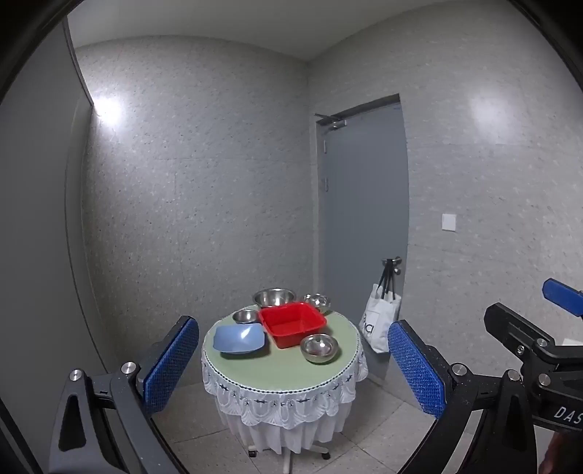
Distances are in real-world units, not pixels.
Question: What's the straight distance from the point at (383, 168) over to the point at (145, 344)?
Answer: My estimate is 7.4 feet.

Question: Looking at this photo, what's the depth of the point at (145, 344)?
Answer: 4.9 feet or so.

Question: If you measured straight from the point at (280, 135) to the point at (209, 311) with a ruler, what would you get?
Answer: Looks like 5.2 feet.

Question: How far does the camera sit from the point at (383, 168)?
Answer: 4.0 feet.

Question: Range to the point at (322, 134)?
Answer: Around 5.6 feet.

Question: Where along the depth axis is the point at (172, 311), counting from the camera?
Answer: Close to 5.2 feet.

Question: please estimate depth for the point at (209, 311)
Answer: 5.8 feet from the camera.

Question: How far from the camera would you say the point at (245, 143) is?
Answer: 5.1 feet, roughly.

